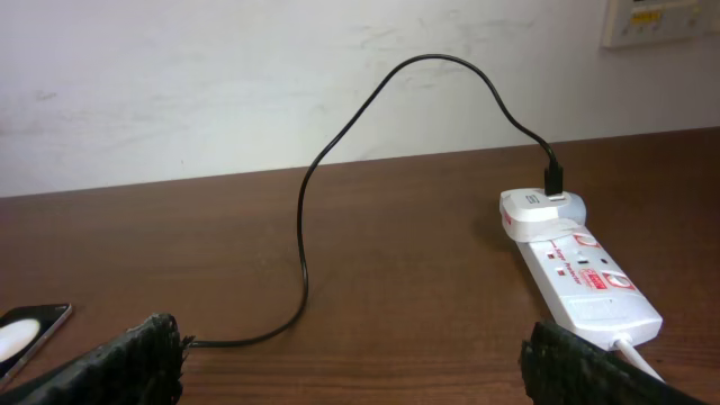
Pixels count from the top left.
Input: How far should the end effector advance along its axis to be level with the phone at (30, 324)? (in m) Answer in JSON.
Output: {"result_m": 0.20}
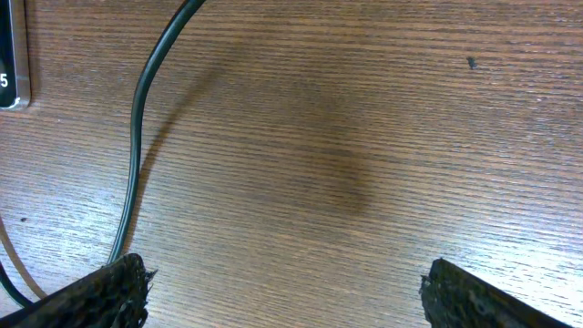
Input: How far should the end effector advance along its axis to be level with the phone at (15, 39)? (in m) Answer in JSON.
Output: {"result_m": 0.10}
